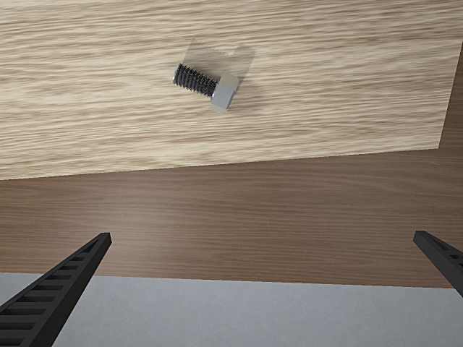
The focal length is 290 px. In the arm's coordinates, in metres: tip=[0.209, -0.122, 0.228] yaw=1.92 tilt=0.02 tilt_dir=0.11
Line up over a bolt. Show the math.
Bolt: pixel (202, 84)
Where the gripper would land: (244, 111)
Offset right in the image ~ -0.037 m
Offset up in the image ~ 0.028 m
Image right, in the arm's axes = (cos(yaw), sin(yaw)) = (cos(1.92), sin(1.92)) = (-0.342, 0.940)
Image up, in the arm's axes = (-sin(yaw), cos(yaw)) = (-0.940, -0.342)
Move = offset right * image right + offset up * image up = -0.037 * (-0.342, 0.940) + 0.028 * (-0.940, -0.342) = (-0.014, -0.044) m
Goal = tip + move = (0.209, -0.122) + (-0.014, -0.044) = (0.195, -0.166) m
Distance to move = sqrt((-0.014)**2 + (-0.044)**2) = 0.046 m
Lined up to begin with (within 0.02 m)? 0.046 >= 0.02, so no
